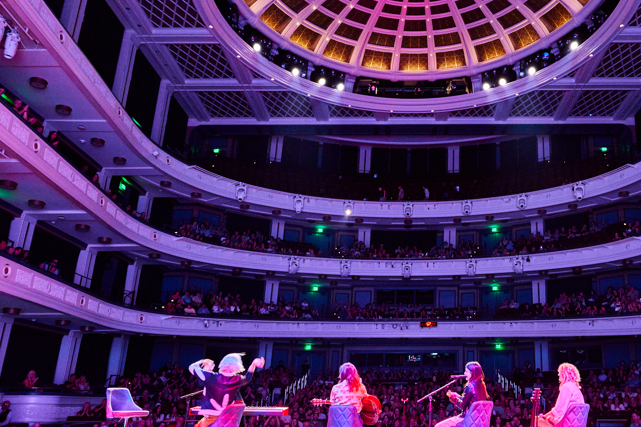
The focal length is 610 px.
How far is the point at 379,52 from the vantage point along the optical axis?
30.5m

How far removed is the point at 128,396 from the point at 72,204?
12.8 meters

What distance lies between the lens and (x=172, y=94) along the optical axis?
3111 centimetres

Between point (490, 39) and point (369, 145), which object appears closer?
point (490, 39)

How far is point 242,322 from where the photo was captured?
95.8 feet

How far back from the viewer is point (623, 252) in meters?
25.3

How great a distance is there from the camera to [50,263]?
2360 centimetres

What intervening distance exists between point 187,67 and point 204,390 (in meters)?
21.7

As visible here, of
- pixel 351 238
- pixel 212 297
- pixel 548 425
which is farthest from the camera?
pixel 351 238

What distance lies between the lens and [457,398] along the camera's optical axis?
9280mm

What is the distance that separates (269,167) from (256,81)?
6280mm

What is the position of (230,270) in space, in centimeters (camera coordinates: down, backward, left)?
(272, -3122, 415)

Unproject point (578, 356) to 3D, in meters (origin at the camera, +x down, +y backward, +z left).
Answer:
(6.99, -28.48, -12.59)

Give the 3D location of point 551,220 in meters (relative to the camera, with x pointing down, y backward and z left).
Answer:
(0.39, -31.69, -12.61)

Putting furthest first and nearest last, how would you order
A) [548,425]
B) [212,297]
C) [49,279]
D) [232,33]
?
[212,297] > [232,33] > [49,279] > [548,425]

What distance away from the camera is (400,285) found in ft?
110

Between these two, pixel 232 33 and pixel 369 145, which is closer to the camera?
pixel 232 33

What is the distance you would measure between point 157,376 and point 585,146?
2366 cm

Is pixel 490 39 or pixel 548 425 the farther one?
pixel 490 39

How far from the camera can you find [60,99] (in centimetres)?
2070

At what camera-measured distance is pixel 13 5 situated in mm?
16125

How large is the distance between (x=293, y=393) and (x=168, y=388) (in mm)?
4849

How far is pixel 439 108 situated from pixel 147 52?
1347 centimetres
